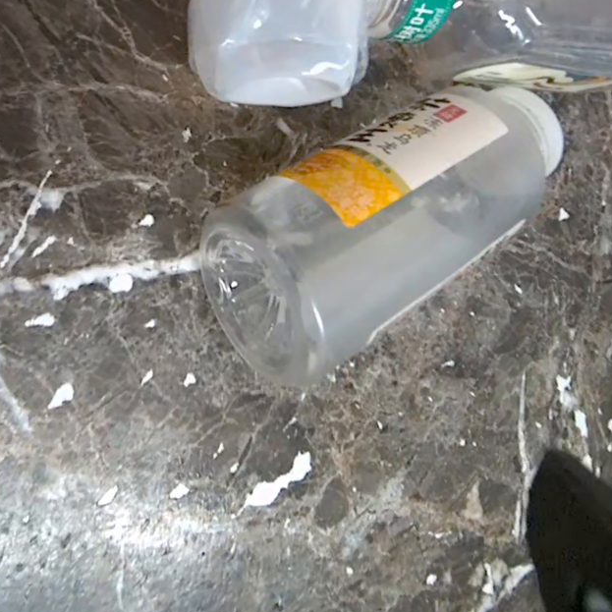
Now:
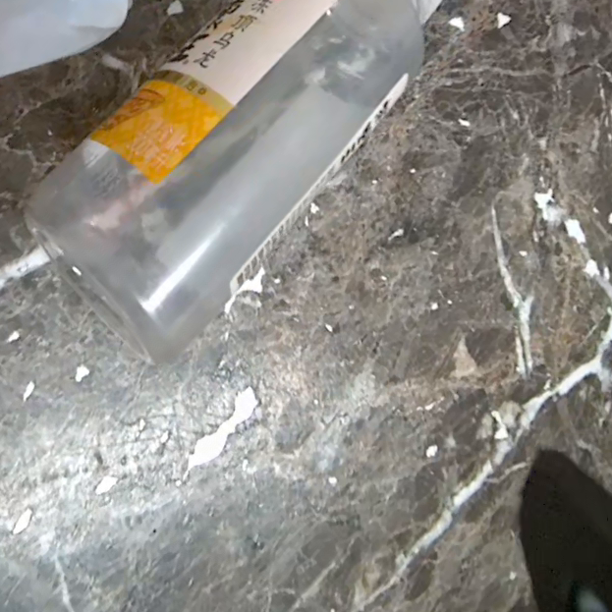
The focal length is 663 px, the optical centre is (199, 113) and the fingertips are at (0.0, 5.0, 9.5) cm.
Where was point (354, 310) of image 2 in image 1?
[402, 418]
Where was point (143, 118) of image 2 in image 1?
[336, 174]
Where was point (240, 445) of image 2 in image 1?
[288, 503]
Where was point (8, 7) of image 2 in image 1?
[293, 50]
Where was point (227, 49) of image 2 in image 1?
[406, 146]
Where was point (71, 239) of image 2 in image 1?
[262, 250]
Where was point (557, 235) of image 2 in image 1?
[567, 420]
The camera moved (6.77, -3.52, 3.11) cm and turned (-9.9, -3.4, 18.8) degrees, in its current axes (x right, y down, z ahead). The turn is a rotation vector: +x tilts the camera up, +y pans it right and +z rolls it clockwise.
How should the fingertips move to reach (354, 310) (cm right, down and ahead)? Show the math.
Match in image 1: (402, 418)
Lens distortion: small
Corrected for the turn = (402, 418) rotated by (9.9, 3.4, -18.8) degrees = (501, 212)
Disparity in x = 501 - 354 = 147 px
Pixels from centre = 501 - 199 = 302 px
Depth = (focal length * move right - pixels from centre * move ahead) / disparity = (663 * 6.77 - 302 * 3.11) / 147 = (4488.51 - 939.22) / 147 = 3549.29 / 147 = 24.1 cm
Right of the camera: about 5.7 cm
Down from the camera: about 6.7 cm
From the fingertips = (right, down, depth) - fingertips = (5.7, 6.7, 24.1) - (0.0, 5.0, 9.5) = (5.7, 1.7, 14.6) cm
Is that point where the fingertips would close? no
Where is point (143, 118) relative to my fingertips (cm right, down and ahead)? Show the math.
Match in image 1: (336, 174)
Lens distortion: small
Corrected for the turn = (336, 174) rotated by (9.9, 3.4, -18.8) degrees = (372, 6)
Disparity in x = 372 - 143 = 229 px
Pixels from centre = 372 - 199 = 173 px
Depth = (focal length * move right - pixels from centre * move ahead) / disparity = (663 * 6.77 - 173 * 3.11) / 229 = (4488.51 - 538.03) / 229 = 3950.48 / 229 = 17.3 cm
Right of the camera = (x - centre x) * depth / focal length = (143 - 199) * 17.3 / 663 = -1.5 cm
Down from the camera = (y - centre y) * depth / focal length = (118 - 113) * 17.3 / 663 = 0.1 cm
From the fingertips = (right, down, depth) - fingertips = (-1.5, 0.1, 17.3) - (0.0, 5.0, 9.5) = (-1.5, -4.9, 7.8) cm
Is that point where the fingertips would close? no
